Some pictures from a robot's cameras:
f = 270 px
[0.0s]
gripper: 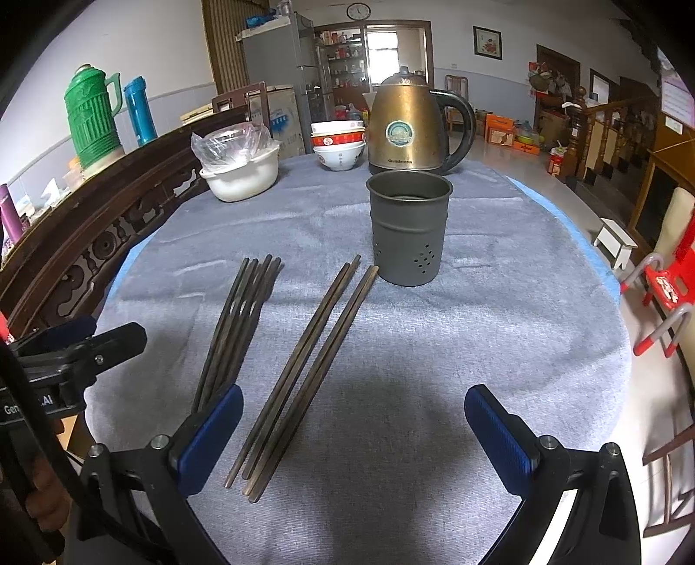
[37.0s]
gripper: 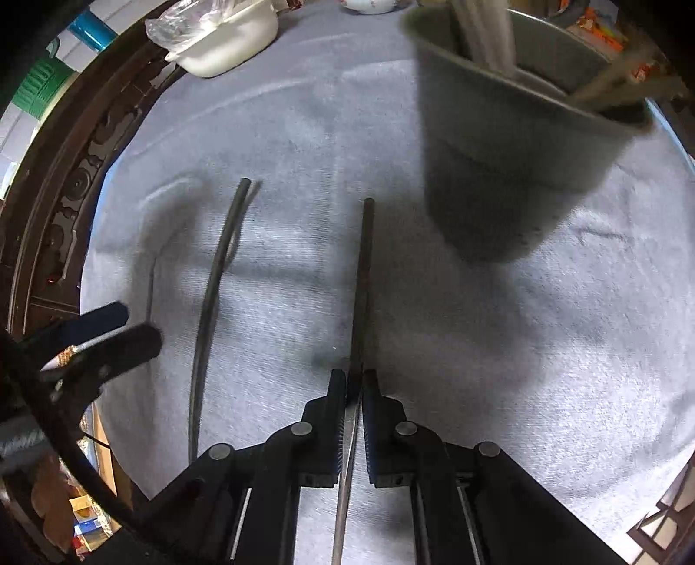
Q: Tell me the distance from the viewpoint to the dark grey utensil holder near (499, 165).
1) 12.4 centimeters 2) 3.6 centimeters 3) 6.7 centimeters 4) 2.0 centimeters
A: 1
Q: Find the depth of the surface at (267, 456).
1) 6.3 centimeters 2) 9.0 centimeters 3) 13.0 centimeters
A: 1
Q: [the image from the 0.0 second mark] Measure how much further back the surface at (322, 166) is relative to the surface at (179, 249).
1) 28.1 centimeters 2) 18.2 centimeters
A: 2
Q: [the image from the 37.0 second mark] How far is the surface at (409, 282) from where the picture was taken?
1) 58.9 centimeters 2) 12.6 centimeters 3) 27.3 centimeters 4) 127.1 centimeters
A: 2
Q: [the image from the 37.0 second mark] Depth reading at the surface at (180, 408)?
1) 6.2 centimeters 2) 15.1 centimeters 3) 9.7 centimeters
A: 2
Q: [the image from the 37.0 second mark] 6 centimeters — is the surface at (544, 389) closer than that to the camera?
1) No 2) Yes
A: 1
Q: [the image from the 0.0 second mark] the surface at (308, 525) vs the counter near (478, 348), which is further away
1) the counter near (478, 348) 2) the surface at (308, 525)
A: 1
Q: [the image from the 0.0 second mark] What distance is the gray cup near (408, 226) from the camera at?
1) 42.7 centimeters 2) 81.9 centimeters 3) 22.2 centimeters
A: 3
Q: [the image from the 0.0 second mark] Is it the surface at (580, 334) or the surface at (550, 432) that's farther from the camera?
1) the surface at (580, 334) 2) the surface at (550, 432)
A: 1
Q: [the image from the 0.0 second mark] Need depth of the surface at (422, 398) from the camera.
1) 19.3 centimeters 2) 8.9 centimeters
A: 1
